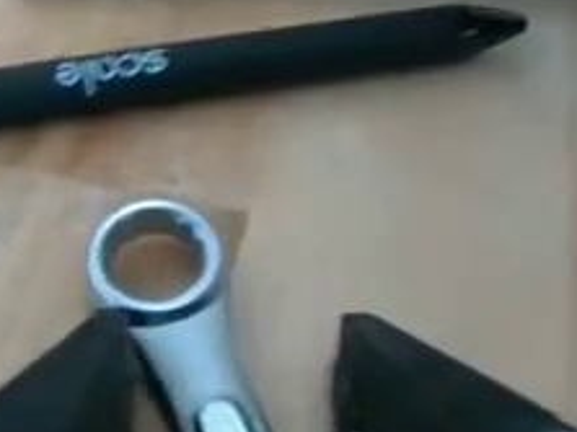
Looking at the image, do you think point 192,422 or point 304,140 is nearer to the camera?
point 192,422

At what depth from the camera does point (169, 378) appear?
0.10 meters

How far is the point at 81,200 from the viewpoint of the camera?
120 millimetres

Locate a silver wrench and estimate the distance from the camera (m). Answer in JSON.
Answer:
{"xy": [210, 417], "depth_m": 0.093}

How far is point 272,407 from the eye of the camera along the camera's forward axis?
4.00 inches

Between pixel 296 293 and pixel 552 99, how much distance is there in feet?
0.19

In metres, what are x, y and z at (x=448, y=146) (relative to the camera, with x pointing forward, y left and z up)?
(0.134, -0.024, 0.011)

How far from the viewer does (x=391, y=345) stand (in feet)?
0.31

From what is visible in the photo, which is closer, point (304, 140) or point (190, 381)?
point (190, 381)

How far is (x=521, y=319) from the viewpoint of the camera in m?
0.11

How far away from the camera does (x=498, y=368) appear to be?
0.11m

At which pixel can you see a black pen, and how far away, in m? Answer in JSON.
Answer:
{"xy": [94, 81], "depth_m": 0.128}

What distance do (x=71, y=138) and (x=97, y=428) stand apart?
6.1cm

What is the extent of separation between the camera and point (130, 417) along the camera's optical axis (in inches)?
3.87

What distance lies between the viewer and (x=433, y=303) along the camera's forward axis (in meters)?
0.11

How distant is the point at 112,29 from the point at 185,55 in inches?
1.01

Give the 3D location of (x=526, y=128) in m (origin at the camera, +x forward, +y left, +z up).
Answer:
(0.138, -0.036, 0.014)
